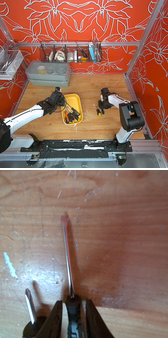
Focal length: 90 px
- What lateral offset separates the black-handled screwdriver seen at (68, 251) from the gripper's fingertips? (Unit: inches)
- About 0.2 inches to the left, I think.
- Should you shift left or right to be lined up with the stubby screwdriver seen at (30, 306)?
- Left!
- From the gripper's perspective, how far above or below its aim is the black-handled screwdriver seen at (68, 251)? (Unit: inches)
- 2.0 inches up.
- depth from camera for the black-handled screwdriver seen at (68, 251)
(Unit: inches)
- I'd estimate 3.3 inches.
